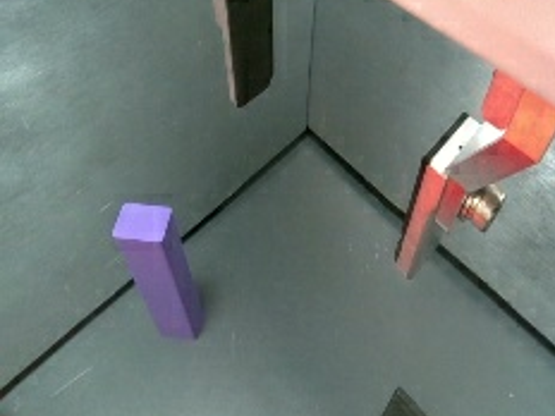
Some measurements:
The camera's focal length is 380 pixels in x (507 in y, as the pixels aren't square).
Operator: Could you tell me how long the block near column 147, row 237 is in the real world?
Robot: 98 mm
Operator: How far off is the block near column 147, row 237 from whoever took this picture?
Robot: 225 mm
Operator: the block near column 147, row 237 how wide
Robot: 34 mm
